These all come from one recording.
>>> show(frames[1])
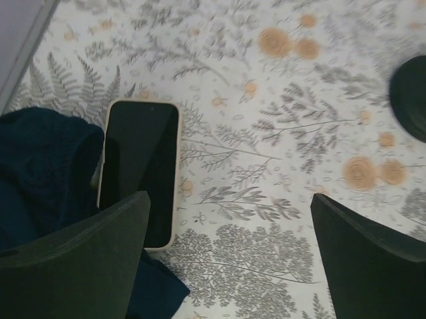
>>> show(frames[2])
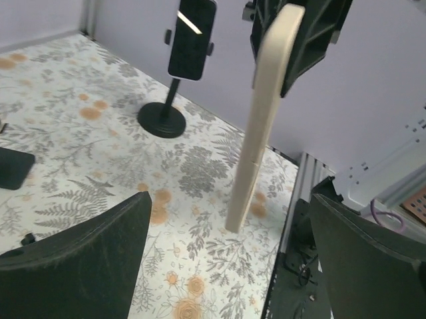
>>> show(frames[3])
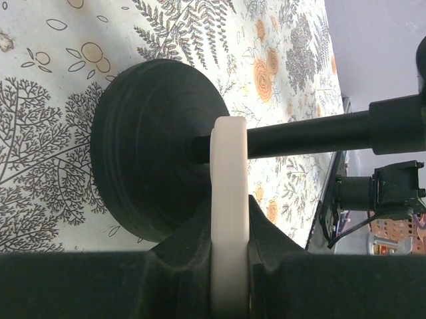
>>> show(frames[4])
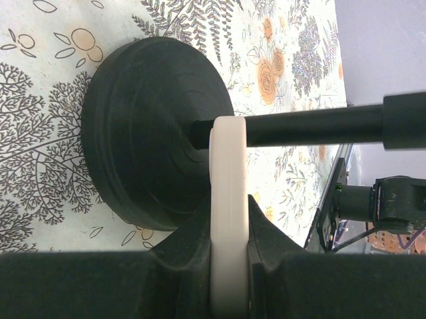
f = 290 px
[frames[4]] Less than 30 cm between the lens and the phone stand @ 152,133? yes
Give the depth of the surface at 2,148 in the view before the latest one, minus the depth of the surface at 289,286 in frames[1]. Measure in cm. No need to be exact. -17
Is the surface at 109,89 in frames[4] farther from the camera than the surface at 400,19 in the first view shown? no
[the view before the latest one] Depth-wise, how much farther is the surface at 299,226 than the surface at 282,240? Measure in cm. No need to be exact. 29
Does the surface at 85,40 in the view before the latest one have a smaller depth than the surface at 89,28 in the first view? yes
